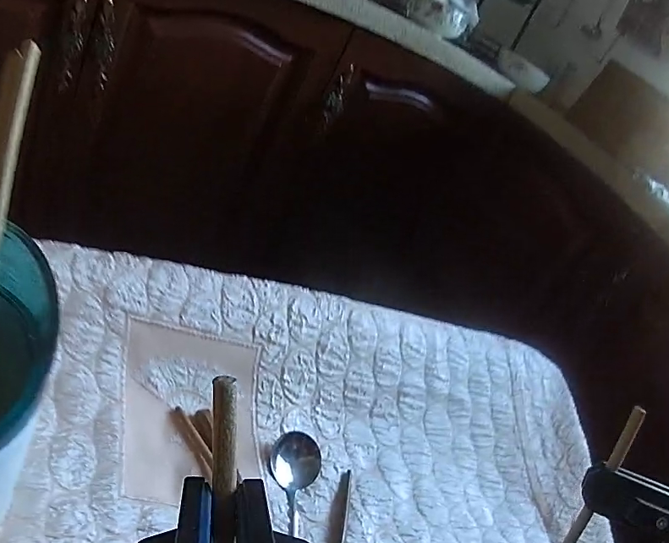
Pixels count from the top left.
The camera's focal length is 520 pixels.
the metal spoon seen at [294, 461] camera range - 33.9 centimetres
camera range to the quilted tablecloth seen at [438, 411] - 45.3 centimetres
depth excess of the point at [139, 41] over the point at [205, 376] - 32.2 centimetres
